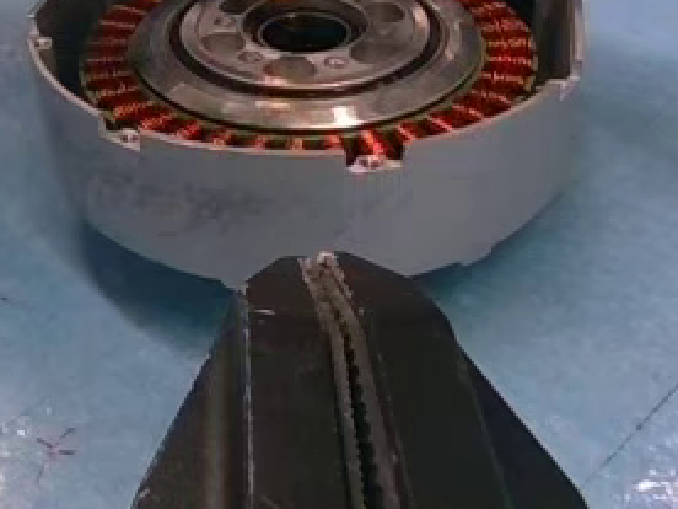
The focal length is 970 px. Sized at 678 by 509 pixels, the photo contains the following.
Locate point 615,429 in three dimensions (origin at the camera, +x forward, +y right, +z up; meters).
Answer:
(0.144, 0.038, -0.024)

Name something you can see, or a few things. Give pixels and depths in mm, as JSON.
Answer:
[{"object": "motor housing", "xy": [300, 119], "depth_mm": 136}]

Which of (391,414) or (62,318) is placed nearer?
(391,414)

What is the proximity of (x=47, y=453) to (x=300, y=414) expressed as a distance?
8.8 centimetres

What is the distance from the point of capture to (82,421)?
15.0 cm

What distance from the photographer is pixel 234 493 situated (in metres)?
0.066

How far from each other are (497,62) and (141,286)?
2.82 inches

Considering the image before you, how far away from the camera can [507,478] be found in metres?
0.072

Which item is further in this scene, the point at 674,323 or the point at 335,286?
the point at 674,323

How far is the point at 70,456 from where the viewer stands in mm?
146

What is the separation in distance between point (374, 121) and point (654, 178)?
0.222 ft

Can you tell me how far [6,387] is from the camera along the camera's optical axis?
15.6cm

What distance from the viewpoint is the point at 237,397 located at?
0.073 meters

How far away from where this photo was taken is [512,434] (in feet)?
0.251

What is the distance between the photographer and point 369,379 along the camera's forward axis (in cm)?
7.6

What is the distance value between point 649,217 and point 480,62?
48 mm

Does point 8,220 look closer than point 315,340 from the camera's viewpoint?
No

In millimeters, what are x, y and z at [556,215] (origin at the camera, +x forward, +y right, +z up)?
(176, 37, 7)
